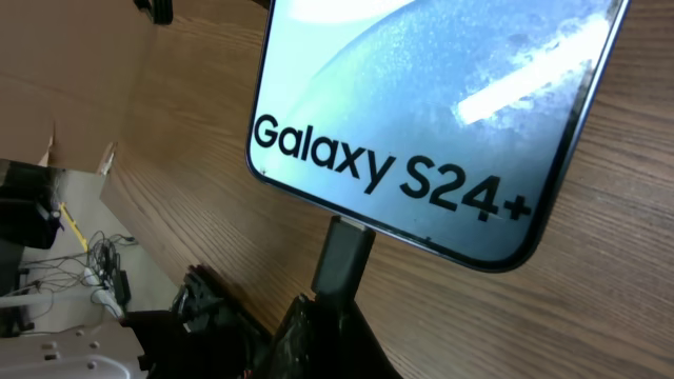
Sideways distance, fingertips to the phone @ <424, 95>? Taken left-right from the claw, the phone @ <424, 95> is located 1.9 centimetres right.
